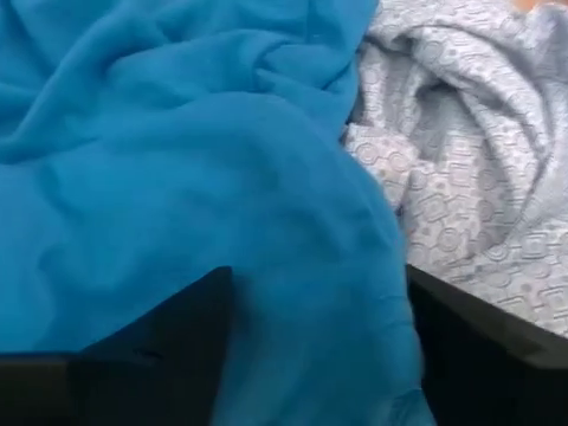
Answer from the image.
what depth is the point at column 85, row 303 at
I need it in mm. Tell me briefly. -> Estimated at 103 mm.
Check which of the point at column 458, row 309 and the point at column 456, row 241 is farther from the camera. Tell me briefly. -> The point at column 456, row 241 is the more distant one.
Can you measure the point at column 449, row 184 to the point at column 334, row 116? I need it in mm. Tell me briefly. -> I get 44 mm.
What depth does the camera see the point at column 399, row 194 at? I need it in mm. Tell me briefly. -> Looks like 123 mm.
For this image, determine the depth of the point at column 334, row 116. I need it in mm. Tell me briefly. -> Maybe 123 mm.
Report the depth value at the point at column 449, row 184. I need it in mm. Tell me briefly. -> Roughly 127 mm.
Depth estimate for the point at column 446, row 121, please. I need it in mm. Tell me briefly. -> The depth is 134 mm.
